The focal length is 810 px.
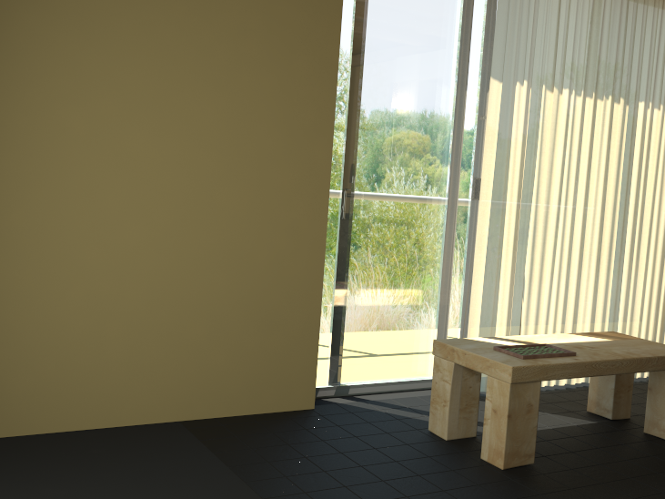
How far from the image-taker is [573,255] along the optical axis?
436cm

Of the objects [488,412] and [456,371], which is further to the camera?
[456,371]

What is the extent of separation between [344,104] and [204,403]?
152 centimetres

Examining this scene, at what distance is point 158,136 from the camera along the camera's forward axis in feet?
10.7

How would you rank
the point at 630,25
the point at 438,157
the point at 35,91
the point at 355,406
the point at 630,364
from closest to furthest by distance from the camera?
the point at 35,91, the point at 630,364, the point at 355,406, the point at 438,157, the point at 630,25

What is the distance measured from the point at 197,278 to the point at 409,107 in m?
1.40

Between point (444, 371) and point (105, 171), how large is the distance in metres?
1.60

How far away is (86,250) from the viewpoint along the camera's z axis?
10.4ft

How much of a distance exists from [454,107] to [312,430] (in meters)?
1.80

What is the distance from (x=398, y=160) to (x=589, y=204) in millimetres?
1162

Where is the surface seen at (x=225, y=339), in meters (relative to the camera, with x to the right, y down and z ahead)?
(-0.46, 0.38, 3.50)

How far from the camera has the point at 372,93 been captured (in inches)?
154

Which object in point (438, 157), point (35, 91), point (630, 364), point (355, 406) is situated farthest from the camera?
point (438, 157)

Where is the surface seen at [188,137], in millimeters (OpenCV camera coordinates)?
(-586, -456, 3324)

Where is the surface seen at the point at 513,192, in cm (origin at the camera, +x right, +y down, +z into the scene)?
(93, -29, 412)

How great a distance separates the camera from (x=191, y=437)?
325 cm

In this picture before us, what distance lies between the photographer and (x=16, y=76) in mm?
2998

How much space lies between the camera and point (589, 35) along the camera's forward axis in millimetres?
4268

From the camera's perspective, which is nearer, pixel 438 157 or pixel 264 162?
pixel 264 162

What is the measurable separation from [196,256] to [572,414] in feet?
6.47

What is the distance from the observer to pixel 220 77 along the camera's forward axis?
132 inches

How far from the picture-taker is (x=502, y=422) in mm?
3074
